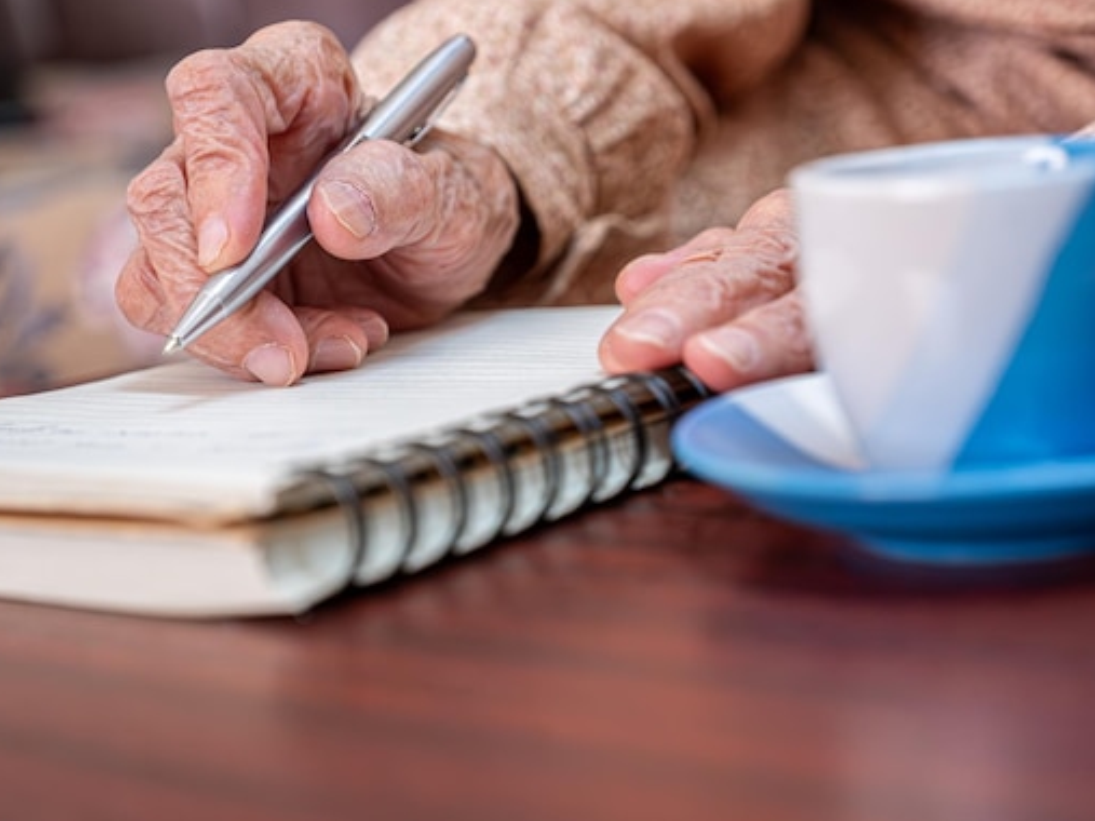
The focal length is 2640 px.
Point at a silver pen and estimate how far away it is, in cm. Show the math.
Position in the image: (292, 212)
Opposite edges: (165, 353), (471, 39)
Size in pixels = sqrt((471 - 165)^2 + (353 - 39)^2) = 438 px
Physical size: about 12.7 cm
Depth = focal length * physical size / size in pixels = 2640 * 12.7 / 438 = 76.5 cm
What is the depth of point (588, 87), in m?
1.007
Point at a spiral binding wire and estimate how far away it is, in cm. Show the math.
Position in the image: (499, 463)
Opposite edges: (288, 506), (707, 394)
Size in pixels = sqrt((707 - 288)^2 + (506 - 394)^2) = 434 px
Physical size: about 10.3 cm
Depth = focal length * physical size / size in pixels = 2640 * 10.3 / 434 = 62.7 cm
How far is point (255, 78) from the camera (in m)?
0.792
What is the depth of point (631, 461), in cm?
65.6
